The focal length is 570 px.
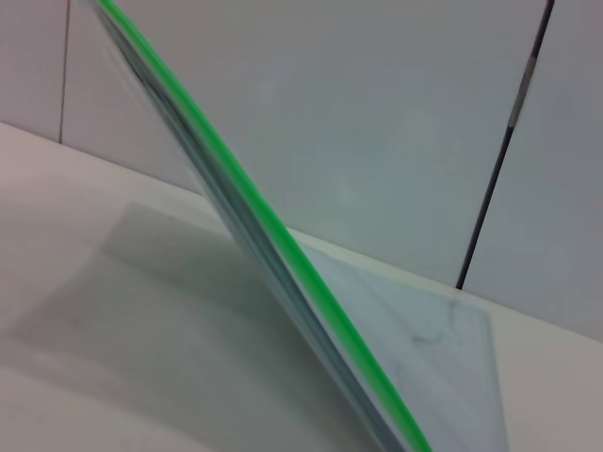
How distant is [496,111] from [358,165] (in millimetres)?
105

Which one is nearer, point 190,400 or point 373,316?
point 190,400

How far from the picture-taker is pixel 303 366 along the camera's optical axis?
295 millimetres

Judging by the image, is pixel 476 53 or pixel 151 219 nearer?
pixel 476 53

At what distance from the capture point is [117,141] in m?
0.549

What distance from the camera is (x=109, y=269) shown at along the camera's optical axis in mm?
354

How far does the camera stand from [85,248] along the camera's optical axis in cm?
37.4

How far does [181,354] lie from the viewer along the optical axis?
0.286 m

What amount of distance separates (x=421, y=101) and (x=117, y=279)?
231 millimetres

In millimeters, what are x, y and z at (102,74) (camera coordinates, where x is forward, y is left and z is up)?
(534, 191, 142)

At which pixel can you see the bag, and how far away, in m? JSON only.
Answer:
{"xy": [423, 330], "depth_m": 0.357}

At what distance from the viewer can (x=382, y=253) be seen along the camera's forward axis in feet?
1.451

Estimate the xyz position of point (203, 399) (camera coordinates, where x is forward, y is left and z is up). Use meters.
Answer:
(0.257, 0.047, -0.077)

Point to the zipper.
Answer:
(274,227)

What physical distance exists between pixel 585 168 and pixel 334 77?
0.592 ft

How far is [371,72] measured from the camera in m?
0.406

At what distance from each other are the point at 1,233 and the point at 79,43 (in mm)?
241

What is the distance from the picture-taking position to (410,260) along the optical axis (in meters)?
0.432

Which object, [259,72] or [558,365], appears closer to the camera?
[558,365]
